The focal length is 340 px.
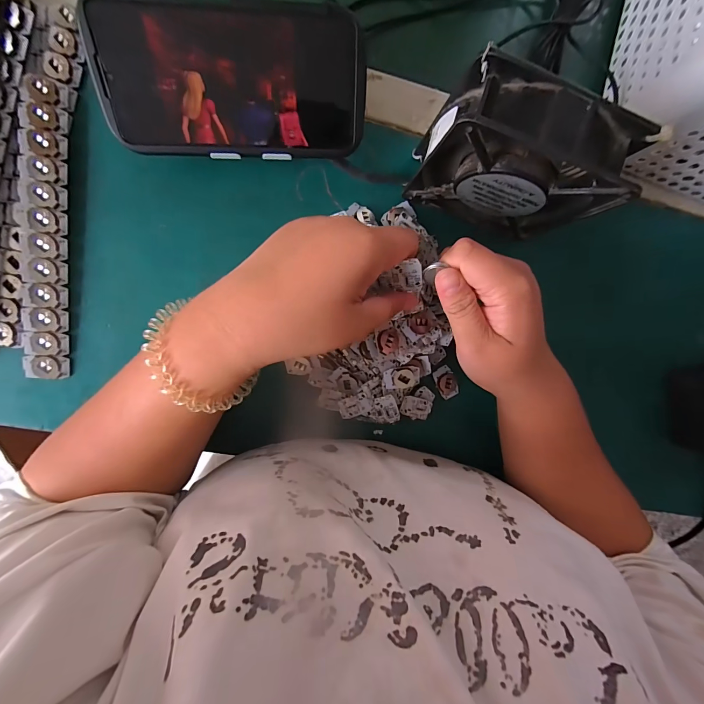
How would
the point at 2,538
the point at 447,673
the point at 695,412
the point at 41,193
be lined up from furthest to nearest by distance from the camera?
1. the point at 695,412
2. the point at 41,193
3. the point at 2,538
4. the point at 447,673

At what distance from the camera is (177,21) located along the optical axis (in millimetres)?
207

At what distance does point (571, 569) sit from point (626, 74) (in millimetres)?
384

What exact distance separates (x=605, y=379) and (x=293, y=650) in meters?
0.41

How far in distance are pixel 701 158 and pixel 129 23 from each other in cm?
43.2

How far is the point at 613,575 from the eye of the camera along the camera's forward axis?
8.00 inches

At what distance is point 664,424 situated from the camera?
1.139ft

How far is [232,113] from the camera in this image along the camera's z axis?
23.6 centimetres

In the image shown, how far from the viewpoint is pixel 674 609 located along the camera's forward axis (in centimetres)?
20.9

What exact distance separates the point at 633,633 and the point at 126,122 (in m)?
0.43

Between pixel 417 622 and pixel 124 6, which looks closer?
pixel 417 622

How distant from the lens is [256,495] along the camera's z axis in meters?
0.19

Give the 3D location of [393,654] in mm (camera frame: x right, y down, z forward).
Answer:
(19, 136, 152)

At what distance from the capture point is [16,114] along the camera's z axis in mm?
241

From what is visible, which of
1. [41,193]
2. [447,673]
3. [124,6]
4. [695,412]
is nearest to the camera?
[447,673]

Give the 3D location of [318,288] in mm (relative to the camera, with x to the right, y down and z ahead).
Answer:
(-17, -32, 169)

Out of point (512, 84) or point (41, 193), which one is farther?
point (41, 193)

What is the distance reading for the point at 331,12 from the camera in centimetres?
21.4

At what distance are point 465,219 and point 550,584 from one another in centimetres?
27.4

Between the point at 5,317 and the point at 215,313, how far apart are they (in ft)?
0.68

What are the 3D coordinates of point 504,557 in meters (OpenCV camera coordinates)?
(0.086, 0.116, 0.190)

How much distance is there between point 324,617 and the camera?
0.16 m

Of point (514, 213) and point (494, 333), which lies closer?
point (494, 333)
